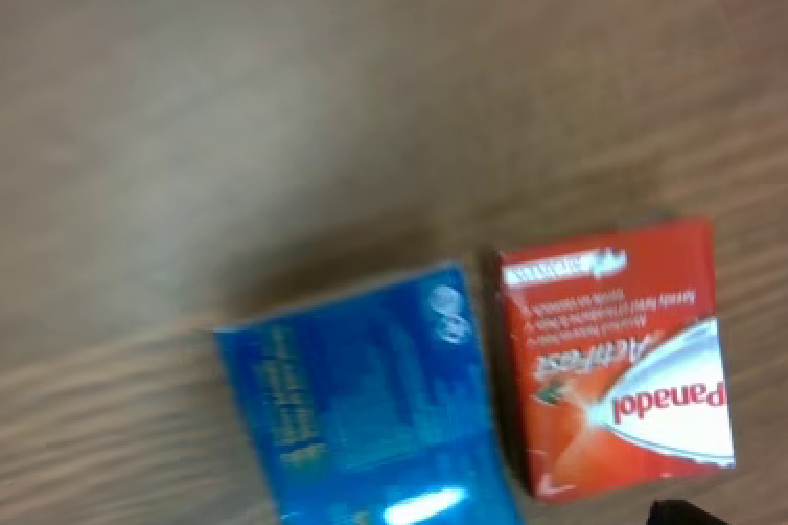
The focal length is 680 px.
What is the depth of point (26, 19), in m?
0.224
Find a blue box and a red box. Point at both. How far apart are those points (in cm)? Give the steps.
Blue box: pixel (358, 369), depth ≈ 21.4 cm
Red box: pixel (609, 293), depth ≈ 21.5 cm
Difference across the image ≈ 8.3 cm
Depth difference = 21.5 - 21.4 = 0.1 cm
Distance = √(difference across the image² + depth difference²) = √(8.3² + 0.1²) = 8.3 cm
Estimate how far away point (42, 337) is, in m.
0.240
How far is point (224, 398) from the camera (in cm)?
24.6
